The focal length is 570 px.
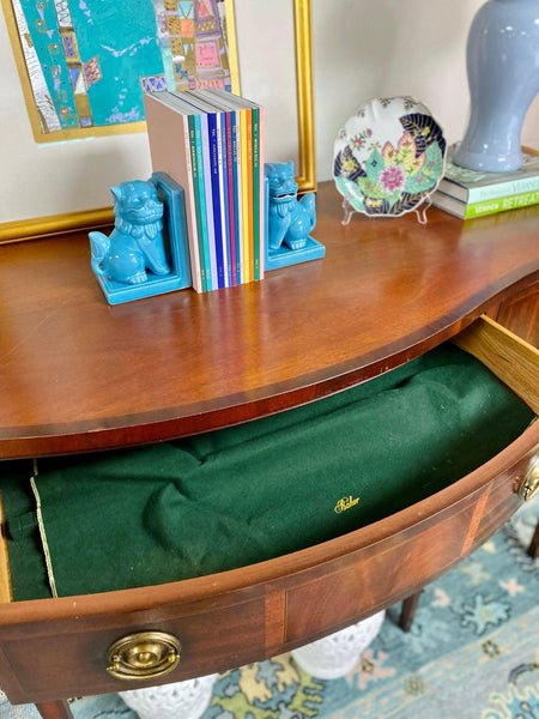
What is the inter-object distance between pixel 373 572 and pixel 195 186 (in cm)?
47

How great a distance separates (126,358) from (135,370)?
0.08 ft

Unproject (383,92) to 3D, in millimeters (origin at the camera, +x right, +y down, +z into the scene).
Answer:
(217, -505, 1087)

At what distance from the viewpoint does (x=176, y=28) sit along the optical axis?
0.83 meters

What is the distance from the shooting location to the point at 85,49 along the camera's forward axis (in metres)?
0.79

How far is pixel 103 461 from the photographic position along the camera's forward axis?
68cm

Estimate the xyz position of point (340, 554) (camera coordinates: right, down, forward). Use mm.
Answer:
(62, 168, 497)

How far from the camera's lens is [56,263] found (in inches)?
31.9

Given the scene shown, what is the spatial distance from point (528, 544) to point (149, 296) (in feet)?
3.09

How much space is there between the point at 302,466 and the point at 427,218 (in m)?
0.51

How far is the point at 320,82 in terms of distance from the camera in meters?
1.01

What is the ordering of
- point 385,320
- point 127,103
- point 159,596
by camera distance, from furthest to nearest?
point 127,103, point 385,320, point 159,596

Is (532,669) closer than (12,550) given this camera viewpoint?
No

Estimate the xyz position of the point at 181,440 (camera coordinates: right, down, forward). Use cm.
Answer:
(-11, 10, 72)

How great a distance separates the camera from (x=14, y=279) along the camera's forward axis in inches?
30.4

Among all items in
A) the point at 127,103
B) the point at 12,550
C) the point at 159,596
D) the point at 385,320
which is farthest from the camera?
the point at 127,103

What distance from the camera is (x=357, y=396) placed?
2.55 feet

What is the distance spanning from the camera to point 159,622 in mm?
482

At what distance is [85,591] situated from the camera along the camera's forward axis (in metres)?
0.54

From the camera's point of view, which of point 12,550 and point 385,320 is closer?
point 12,550

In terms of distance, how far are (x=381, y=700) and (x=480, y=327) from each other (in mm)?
640

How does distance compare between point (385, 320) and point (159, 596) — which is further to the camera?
point (385, 320)

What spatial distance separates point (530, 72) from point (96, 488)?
0.86 m
